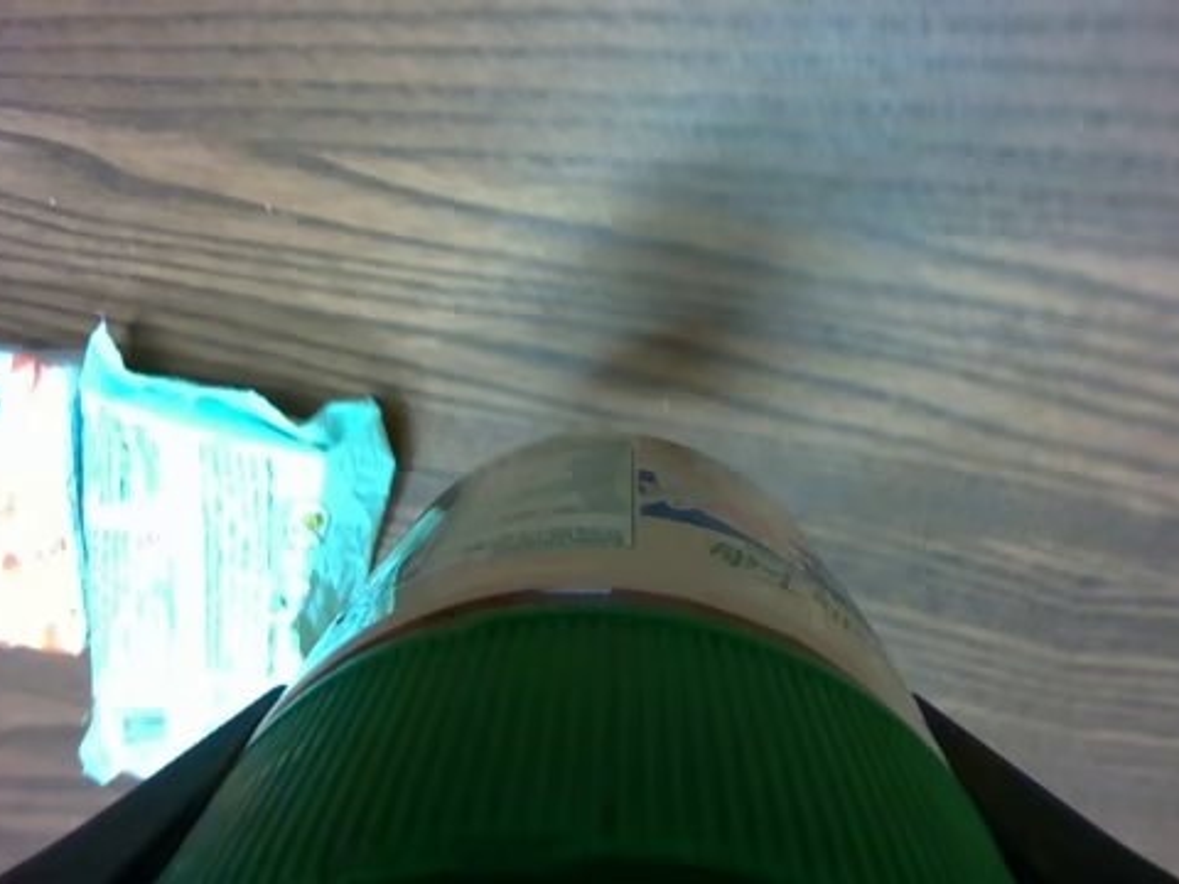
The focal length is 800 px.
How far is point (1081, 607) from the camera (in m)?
0.190
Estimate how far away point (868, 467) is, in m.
0.189
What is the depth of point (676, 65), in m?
0.175
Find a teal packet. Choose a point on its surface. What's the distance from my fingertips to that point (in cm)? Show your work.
Where the fingertips would meet: at (602, 731), depth ≈ 9.5 cm
Teal packet: at (232, 492), depth ≈ 18.1 cm
Ahead = object depth - fingertip depth = 18.1 - 9.5 = 8.6 cm
Right of the fingertips ≈ -8.5 cm
Down from the fingertips ≈ -2.3 cm
Straight-line distance = sqrt(ahead^2 + right^2 + down^2) = sqrt(8.6^2 + (-8.5)^2 + (-2.3)^2) = 12.3 cm
